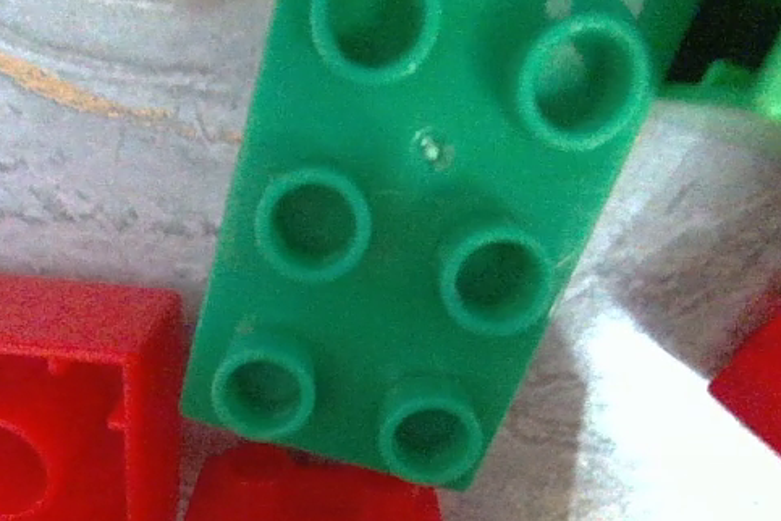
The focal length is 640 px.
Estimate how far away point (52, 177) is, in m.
0.07
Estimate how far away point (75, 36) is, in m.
0.07
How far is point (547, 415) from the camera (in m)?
0.08
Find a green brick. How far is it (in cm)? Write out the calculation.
Position in the image: (421, 227)
Edges: (245, 132), (594, 224)
Apparent size = sqrt((594 - 245)^2 + (224 - 132)^2) = 361 px
Real size: about 3.0 cm
Depth = focal length * real size / apparent size = 640 * 3.0 / 361 = 5.3 cm
